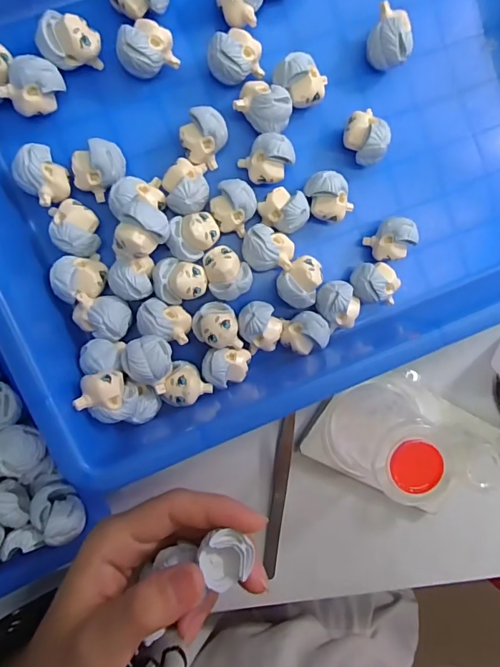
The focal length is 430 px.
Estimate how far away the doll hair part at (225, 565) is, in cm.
18.4
